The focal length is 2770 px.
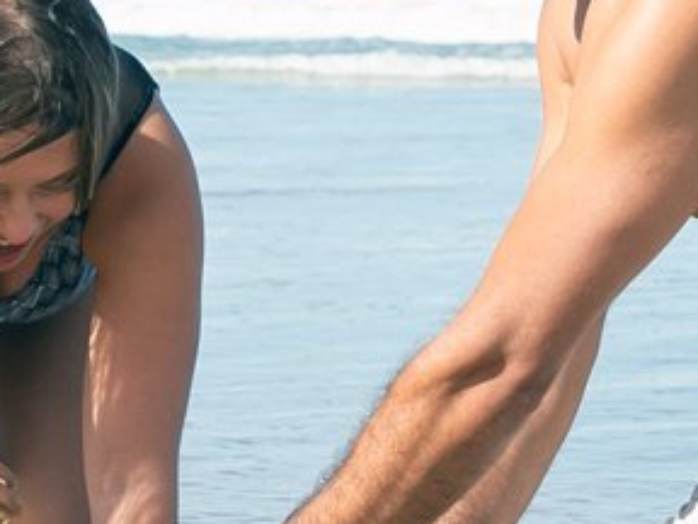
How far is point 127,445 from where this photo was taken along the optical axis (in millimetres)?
4353

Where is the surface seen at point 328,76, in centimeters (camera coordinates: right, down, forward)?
(-17, -144, 2167)

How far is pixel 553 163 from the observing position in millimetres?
3302

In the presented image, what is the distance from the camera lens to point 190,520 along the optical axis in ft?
18.0

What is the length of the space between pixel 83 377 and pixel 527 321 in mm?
1722

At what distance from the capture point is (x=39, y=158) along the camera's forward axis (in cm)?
393

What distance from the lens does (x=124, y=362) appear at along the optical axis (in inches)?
174

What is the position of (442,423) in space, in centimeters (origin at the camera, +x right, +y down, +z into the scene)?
(11, 19, 324)

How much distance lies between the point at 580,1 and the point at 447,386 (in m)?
0.89

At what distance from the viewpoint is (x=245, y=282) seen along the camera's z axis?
881 cm

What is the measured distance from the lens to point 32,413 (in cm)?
488

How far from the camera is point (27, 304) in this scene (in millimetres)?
4606

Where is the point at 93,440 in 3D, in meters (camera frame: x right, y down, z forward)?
(-0.41, 0.28, 4.40)

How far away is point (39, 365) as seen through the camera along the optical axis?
15.9 ft
